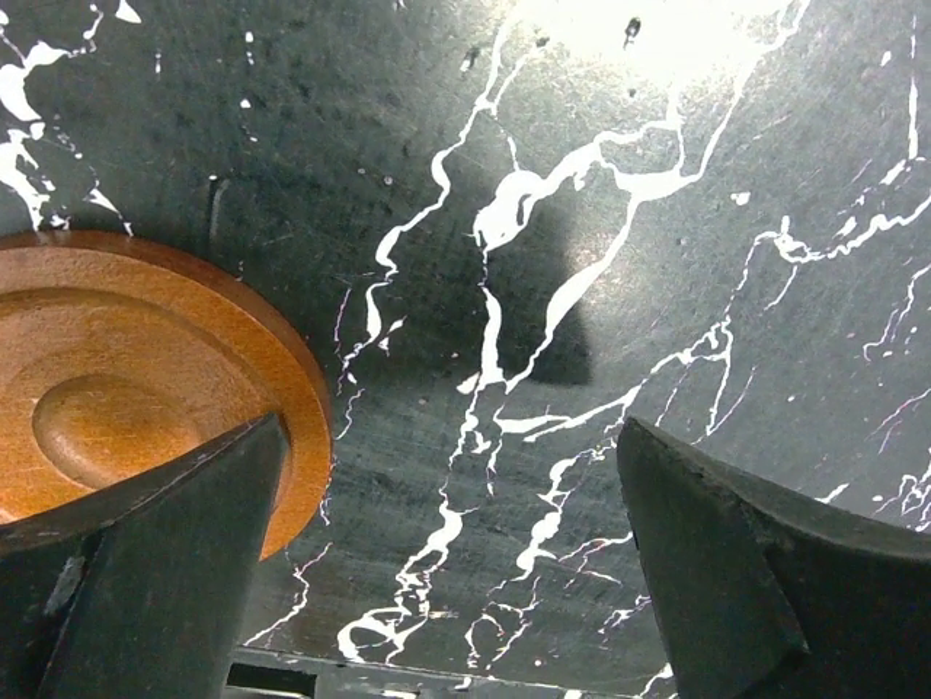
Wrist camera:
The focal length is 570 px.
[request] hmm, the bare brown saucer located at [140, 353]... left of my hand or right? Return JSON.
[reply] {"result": "left"}
